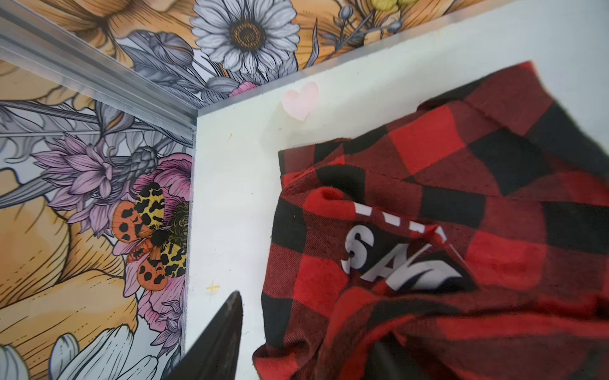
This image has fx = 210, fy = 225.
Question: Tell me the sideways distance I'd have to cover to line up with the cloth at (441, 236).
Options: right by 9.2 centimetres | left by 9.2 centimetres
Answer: right by 9.2 centimetres

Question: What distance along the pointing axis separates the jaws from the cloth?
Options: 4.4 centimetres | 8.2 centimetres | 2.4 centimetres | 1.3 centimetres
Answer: 4.4 centimetres

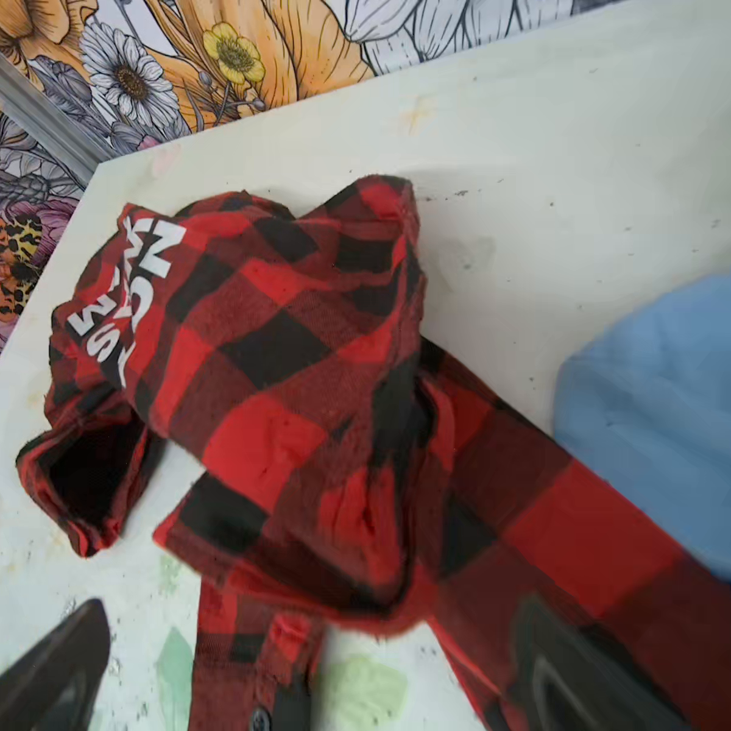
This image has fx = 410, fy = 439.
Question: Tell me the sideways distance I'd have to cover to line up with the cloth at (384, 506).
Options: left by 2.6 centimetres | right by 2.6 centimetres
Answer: right by 2.6 centimetres

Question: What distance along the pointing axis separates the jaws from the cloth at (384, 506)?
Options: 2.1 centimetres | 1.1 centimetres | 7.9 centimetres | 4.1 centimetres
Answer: 4.1 centimetres

